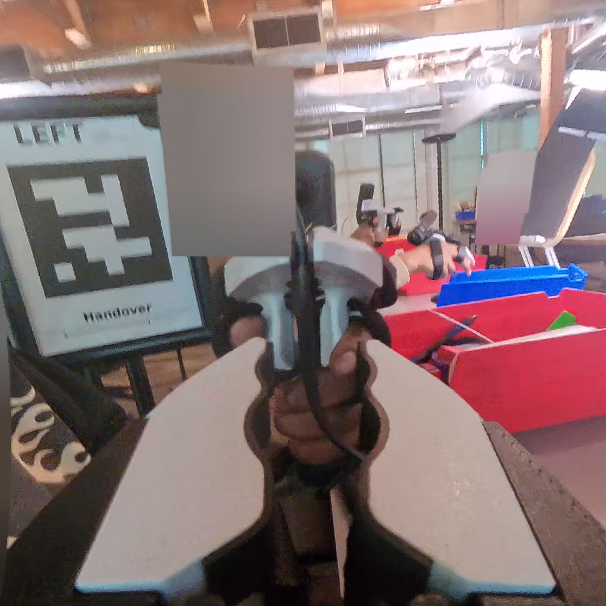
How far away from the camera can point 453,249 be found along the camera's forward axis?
3.894ft

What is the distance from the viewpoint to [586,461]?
0.37 m

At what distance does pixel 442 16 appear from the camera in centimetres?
456.2

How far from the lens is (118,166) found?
0.57m

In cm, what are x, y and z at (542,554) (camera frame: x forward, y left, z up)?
(6.1, -3.7, -3.9)

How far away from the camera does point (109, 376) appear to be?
2883 mm

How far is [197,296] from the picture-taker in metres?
0.60

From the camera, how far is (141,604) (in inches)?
2.17

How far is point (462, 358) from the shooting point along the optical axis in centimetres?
39.8

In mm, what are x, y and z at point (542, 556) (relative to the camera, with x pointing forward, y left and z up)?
(60, -37, -39)

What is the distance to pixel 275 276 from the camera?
0.15 meters

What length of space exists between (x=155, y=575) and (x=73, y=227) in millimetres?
572

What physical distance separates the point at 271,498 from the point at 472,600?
1.37 inches

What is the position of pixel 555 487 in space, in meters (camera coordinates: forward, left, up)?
(0.073, -0.046, -0.034)
